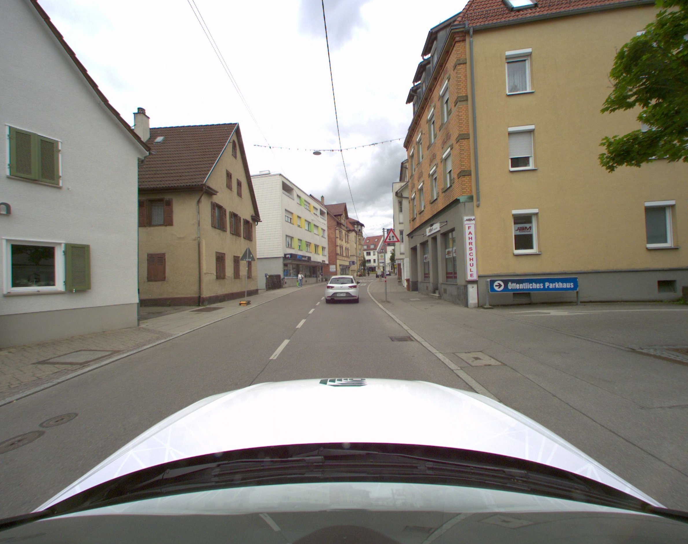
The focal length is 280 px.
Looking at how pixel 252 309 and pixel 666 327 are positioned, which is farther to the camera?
pixel 252 309

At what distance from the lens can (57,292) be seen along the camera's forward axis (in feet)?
22.3

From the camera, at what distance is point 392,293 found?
65.4 ft

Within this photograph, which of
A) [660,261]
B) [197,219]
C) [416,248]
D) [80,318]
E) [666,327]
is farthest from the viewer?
[416,248]

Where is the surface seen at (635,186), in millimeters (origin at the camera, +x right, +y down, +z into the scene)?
(10749, -3108, 10579)

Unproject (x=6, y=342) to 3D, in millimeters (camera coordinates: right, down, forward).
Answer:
(-7355, 1514, 5982)

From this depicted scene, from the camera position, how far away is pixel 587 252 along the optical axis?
35.2ft

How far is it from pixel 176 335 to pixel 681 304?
15.8 meters

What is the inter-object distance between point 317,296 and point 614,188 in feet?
50.2

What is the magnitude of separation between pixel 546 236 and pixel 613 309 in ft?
11.0

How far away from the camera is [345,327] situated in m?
8.07

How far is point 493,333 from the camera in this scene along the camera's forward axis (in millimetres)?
6666

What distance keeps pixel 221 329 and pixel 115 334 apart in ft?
8.76

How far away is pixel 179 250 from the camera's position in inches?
544

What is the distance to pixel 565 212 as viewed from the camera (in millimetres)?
10852

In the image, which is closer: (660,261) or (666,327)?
(666,327)

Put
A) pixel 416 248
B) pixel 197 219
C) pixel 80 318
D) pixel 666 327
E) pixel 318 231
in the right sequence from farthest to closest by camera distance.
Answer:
1. pixel 318 231
2. pixel 416 248
3. pixel 197 219
4. pixel 80 318
5. pixel 666 327

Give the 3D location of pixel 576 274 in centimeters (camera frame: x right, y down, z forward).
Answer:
(872, 11, 1074)

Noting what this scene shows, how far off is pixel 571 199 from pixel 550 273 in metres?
2.87

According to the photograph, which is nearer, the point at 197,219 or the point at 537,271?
the point at 537,271

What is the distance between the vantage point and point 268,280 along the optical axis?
2742 centimetres

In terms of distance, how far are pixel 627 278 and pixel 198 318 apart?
52.0 ft

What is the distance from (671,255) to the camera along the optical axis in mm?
10399
